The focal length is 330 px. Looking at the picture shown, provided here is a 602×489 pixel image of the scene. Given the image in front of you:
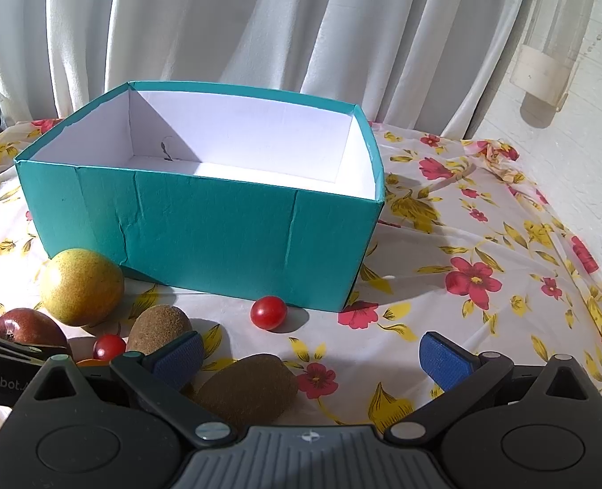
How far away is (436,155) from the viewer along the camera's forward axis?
56.0 cm

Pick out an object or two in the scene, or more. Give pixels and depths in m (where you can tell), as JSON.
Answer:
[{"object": "teal box", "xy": [218, 223], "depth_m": 0.208}, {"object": "yellow pear", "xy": [81, 287], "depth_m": 0.187}, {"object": "white wall", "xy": [594, 134]}, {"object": "red apple", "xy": [27, 334]}, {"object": "flowered cloth", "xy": [483, 267], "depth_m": 0.343}]

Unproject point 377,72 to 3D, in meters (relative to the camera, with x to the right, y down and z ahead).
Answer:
(0.134, -0.307, 0.522)

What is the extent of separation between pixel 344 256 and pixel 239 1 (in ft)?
1.480

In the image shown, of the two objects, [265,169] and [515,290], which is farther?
[265,169]

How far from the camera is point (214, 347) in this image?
0.736 feet

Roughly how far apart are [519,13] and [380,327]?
2.160ft

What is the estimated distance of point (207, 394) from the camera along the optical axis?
171mm

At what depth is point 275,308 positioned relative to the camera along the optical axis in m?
0.236

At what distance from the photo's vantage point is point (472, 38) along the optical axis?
489mm

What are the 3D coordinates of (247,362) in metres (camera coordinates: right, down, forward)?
(-0.033, 0.072, 0.194)

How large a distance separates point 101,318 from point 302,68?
0.496 meters

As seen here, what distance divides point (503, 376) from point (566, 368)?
0.88 inches

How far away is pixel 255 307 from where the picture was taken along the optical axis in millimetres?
239

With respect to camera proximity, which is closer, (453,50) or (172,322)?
(172,322)

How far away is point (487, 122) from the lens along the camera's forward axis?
0.600m

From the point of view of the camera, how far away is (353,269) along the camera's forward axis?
232 mm

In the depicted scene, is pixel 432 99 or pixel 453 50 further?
pixel 432 99
